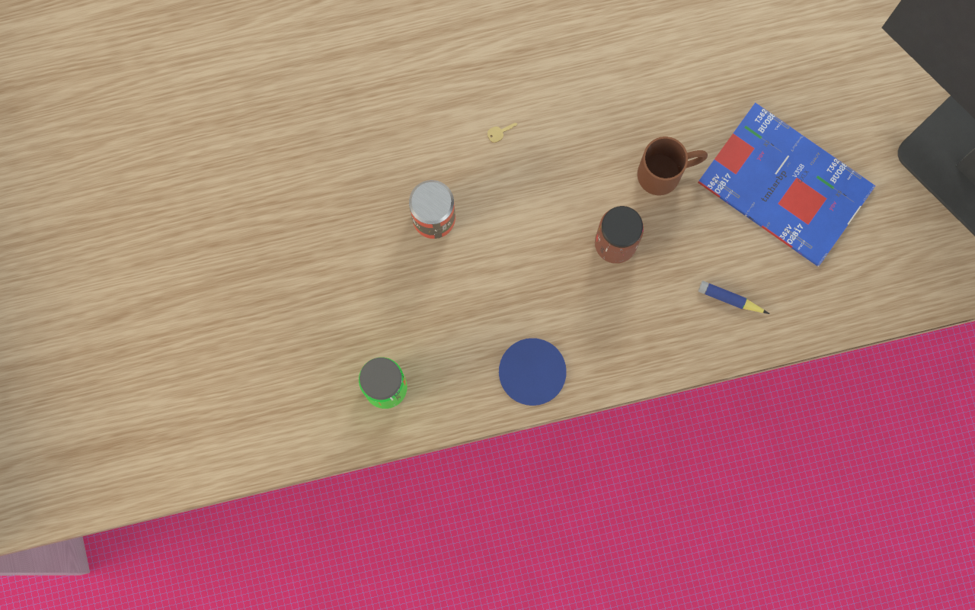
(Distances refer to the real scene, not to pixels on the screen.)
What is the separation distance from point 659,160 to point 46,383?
0.991 meters

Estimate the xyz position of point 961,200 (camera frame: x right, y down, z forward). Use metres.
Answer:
(0.724, -0.160, 2.701)

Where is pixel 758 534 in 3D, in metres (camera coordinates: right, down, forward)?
(0.539, 0.455, 3.521)

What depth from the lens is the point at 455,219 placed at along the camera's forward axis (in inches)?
106.01

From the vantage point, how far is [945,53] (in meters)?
2.502

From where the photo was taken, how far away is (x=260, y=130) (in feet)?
8.955

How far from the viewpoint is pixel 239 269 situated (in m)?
2.697

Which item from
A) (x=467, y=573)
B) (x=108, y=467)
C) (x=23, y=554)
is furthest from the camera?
(x=467, y=573)

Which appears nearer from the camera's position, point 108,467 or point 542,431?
point 108,467

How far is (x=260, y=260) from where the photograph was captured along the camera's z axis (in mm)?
2699

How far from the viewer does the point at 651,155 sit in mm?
2718

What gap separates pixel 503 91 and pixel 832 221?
54.2 cm

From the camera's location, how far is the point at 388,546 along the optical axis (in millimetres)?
3518

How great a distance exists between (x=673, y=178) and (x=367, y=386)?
0.544m

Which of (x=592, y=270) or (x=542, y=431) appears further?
(x=542, y=431)

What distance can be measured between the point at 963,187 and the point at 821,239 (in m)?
0.234

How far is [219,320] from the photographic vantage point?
8.809ft
